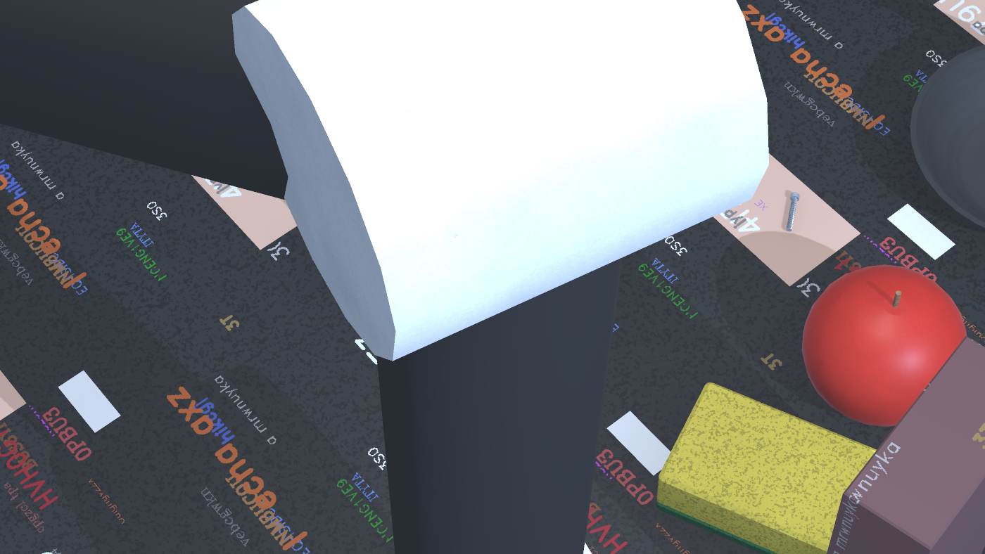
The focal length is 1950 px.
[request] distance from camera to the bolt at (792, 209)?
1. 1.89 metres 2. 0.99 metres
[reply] 2.
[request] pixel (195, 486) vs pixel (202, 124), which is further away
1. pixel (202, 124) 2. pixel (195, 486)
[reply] 2.
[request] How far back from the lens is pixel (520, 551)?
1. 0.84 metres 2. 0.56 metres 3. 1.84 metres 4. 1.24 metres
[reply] 2.
